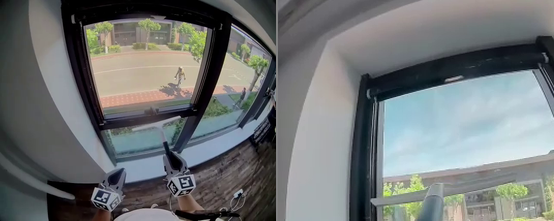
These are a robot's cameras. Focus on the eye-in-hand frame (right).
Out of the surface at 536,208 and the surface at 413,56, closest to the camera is the surface at 536,208.
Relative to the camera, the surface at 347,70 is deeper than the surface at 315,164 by 31 cm.
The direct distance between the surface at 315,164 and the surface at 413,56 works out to 62 cm.
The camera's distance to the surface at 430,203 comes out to 12 cm.
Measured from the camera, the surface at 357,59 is 76 cm away.
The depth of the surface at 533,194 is 42 cm.
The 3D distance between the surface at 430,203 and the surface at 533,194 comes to 56 cm.
